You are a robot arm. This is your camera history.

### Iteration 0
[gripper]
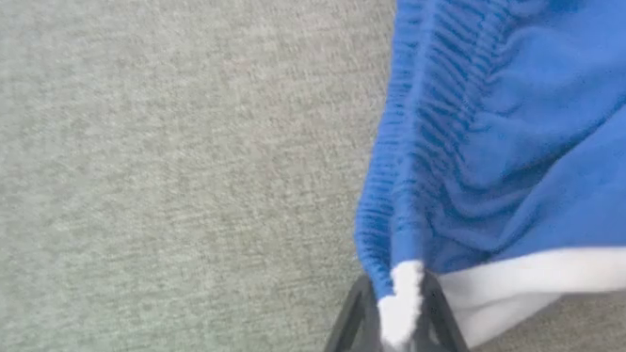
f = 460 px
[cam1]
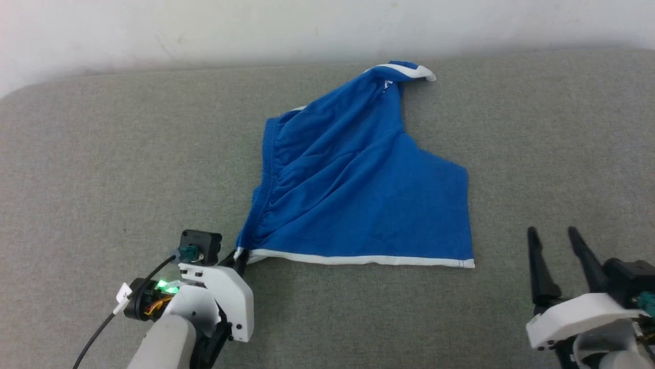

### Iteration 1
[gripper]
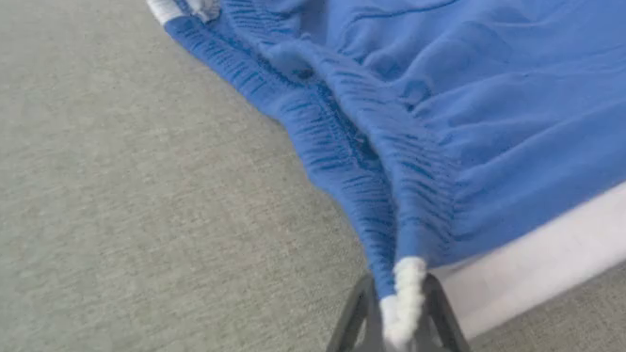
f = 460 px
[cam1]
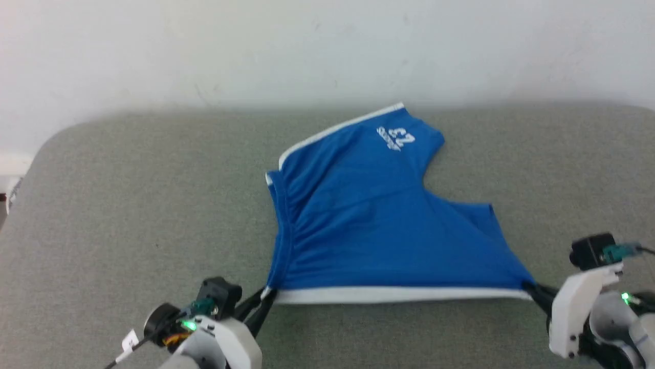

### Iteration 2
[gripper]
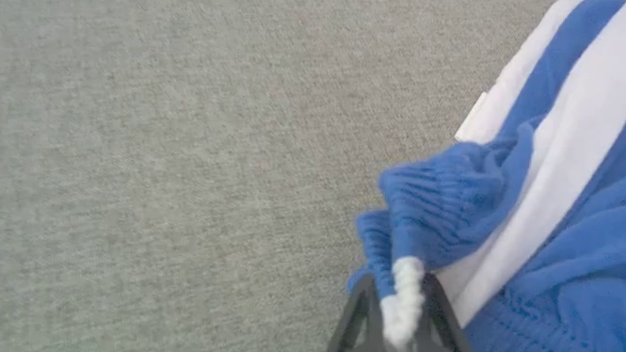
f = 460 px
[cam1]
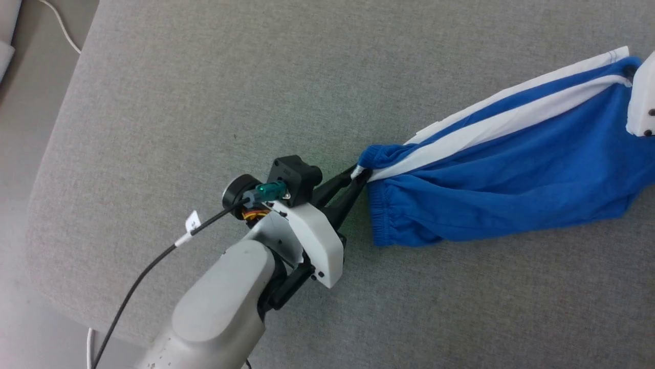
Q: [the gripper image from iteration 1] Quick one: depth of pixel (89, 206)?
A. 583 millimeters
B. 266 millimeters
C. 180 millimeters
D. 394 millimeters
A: C
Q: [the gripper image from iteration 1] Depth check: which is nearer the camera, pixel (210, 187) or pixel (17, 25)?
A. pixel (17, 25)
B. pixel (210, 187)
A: B
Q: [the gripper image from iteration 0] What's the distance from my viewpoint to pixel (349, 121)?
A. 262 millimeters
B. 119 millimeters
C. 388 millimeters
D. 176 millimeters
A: B
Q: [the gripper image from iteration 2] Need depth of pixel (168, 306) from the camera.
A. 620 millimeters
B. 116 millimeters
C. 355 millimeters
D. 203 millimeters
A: B
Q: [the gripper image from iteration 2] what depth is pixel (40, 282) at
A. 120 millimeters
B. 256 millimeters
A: A
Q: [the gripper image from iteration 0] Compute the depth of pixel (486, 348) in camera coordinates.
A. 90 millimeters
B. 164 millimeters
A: A
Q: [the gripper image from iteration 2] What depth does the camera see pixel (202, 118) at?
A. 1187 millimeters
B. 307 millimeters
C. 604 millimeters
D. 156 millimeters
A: D
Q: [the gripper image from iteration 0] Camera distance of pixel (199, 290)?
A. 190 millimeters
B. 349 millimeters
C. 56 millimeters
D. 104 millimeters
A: D
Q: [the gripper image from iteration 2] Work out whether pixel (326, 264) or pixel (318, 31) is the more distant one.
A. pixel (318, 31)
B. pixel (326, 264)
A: A
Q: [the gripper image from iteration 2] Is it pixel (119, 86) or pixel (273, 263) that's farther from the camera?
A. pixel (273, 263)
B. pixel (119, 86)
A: B
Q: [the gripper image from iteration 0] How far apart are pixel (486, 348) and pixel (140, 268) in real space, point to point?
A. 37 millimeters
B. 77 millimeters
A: B
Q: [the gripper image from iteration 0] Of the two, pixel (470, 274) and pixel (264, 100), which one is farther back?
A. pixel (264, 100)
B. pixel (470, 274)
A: A
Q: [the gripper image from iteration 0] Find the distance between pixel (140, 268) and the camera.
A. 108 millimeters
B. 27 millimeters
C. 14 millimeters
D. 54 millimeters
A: A
